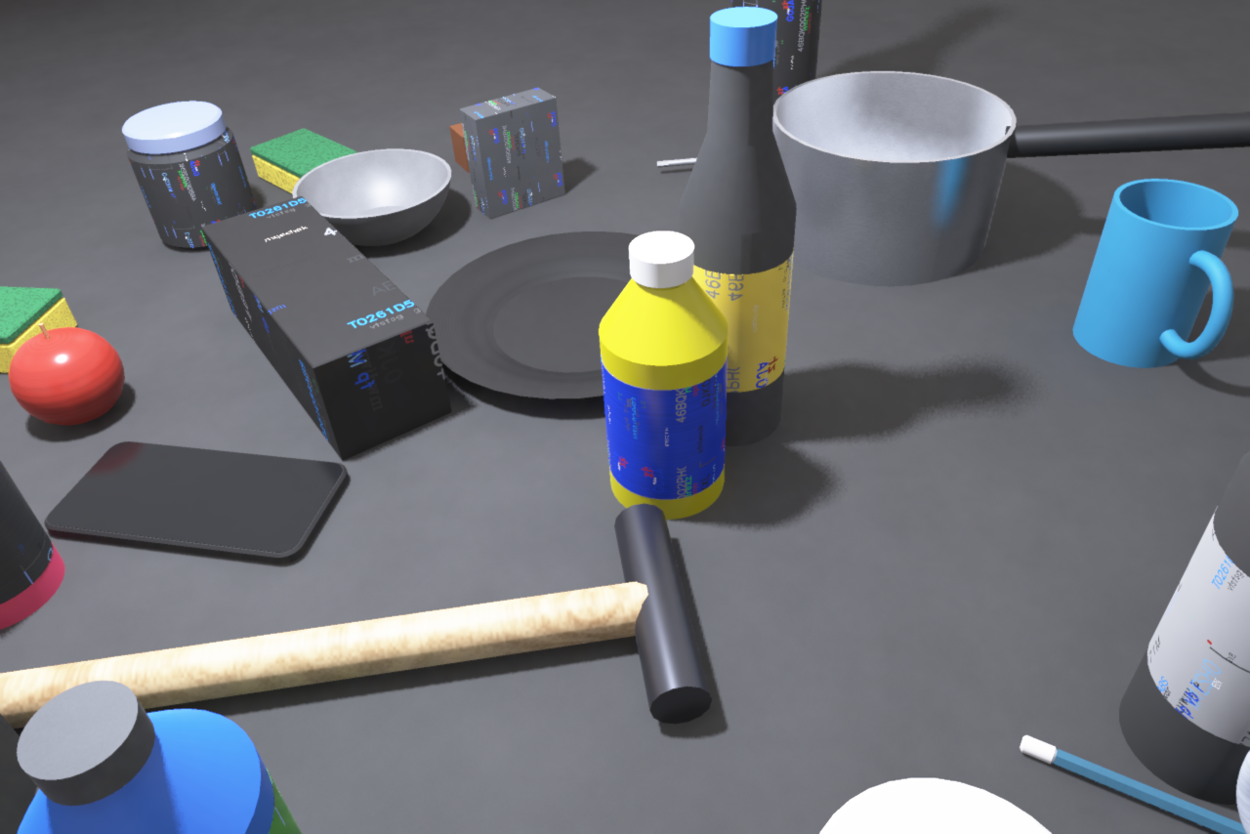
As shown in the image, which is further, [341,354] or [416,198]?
[416,198]

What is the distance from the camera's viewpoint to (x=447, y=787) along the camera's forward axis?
389mm

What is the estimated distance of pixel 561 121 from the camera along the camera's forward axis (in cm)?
93.7

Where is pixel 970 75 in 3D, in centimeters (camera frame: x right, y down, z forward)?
(36.2, -35.8, 98.2)

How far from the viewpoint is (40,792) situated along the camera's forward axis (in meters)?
0.263

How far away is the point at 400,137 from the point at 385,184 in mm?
147

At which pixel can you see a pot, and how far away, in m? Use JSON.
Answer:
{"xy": [934, 198], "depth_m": 0.628}

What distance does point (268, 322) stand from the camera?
0.571 m

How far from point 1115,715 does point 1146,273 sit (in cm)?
27.5

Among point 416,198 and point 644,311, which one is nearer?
point 644,311

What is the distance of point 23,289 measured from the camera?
66.2 centimetres

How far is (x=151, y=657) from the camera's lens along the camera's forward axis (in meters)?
0.416

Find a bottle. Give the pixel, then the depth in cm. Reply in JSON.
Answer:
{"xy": [665, 382], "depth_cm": 44.4}

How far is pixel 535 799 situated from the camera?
38.3 centimetres

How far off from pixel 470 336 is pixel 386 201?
0.236 m

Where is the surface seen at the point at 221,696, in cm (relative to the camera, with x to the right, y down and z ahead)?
(-18.0, 12.5, 41.8)

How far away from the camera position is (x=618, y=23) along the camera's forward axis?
1.173 m

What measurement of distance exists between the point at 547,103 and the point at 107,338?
0.374 m

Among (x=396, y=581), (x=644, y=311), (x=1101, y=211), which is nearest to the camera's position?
(x=644, y=311)
